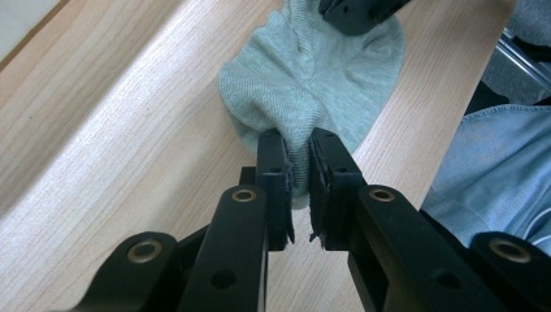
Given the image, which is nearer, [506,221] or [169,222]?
[169,222]

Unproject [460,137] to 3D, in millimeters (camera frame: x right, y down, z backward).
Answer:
(172, -18, -260)

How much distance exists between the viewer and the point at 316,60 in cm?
15.1

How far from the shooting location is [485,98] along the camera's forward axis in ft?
0.930

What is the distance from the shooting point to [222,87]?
12.9 centimetres

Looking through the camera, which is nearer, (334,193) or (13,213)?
(334,193)

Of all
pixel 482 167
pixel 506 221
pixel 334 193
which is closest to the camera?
pixel 334 193

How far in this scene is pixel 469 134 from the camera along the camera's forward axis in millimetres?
260

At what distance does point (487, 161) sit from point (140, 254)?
0.962 feet

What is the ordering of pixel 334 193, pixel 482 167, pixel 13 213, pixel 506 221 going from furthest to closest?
1. pixel 482 167
2. pixel 506 221
3. pixel 13 213
4. pixel 334 193

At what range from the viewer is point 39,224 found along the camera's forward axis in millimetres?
125

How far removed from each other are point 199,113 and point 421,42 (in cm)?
14.7

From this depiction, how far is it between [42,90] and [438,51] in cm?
22.5

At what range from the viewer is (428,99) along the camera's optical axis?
0.176 m

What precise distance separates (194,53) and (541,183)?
27.9cm

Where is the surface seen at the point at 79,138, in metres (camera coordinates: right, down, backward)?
(-0.093, -0.008, -0.133)

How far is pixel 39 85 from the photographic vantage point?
0.132 meters

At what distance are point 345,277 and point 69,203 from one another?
0.140 meters

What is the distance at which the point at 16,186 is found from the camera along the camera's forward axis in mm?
125

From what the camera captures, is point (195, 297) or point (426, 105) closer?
point (195, 297)

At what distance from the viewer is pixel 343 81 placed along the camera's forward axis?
0.518 feet

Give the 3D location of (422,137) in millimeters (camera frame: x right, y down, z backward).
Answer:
(90, -12, -172)
